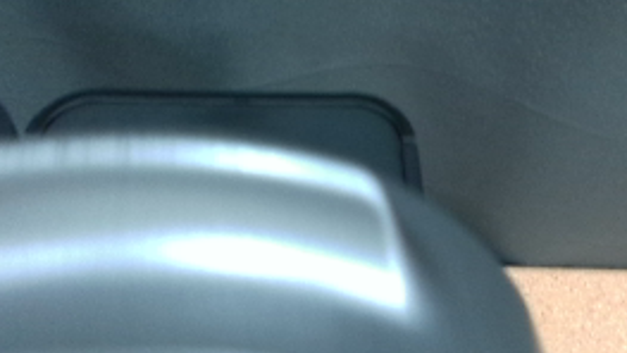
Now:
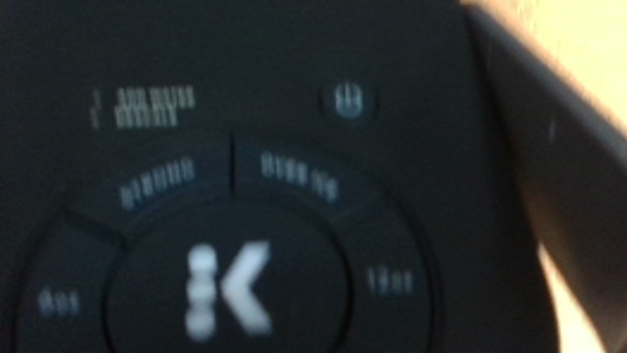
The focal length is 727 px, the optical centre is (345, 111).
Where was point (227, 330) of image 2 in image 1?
out of view
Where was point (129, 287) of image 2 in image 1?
out of view
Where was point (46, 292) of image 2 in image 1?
out of view
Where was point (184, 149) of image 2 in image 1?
out of view
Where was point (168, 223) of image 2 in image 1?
out of view
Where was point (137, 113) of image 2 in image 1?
out of view
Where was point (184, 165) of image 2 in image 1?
out of view
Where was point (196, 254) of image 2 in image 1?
out of view
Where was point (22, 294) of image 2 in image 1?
out of view
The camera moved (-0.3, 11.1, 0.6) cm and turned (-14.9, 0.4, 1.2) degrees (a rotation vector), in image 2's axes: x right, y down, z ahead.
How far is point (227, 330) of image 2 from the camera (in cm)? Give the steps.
Same point in image 1: out of view, so can't triangulate
Depth ~ 12.3 cm
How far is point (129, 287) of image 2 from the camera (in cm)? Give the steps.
Same point in image 1: out of view, so can't triangulate
Depth ~ 12.5 cm
